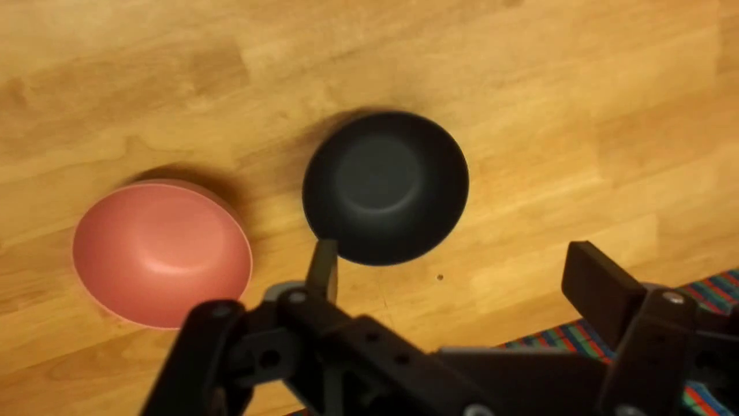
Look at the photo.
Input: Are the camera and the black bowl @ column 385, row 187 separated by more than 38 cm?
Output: Yes
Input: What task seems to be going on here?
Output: The gripper may be about to pick up or move one of the bowls, though the photo alone doesn't make the task certain.
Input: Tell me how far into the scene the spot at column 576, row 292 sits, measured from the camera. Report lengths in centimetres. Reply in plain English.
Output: Roughly 15.1 cm from the viewpoint.
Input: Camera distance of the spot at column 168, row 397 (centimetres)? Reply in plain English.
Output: Looks like 8.0 cm.
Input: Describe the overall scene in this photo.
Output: A pink bowl and a black bowl sit on a light wooden surface, seen from above. Dark gripper fingers reach in from the bottom of the view, and part of a colorful striped fabric shows at the lower right.
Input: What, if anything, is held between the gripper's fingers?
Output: Nothing
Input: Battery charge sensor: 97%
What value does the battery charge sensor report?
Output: 97%
